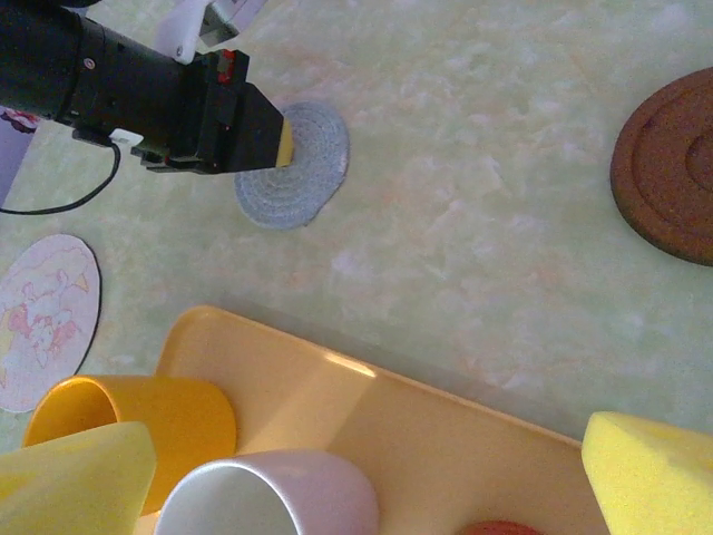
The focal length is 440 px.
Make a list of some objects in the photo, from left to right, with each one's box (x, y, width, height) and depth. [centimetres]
1. pink round coaster: [0, 235, 100, 177], 43.2 cm
2. orange cup: [23, 376, 213, 139], 25.8 cm
3. white cup: [155, 450, 224, 85], 16.8 cm
4. orange tray: [156, 307, 452, 228], 24.3 cm
5. gray woven coaster: [235, 101, 115, 129], 33.3 cm
6. brown round coaster: [611, 68, 102, 198], 22.8 cm

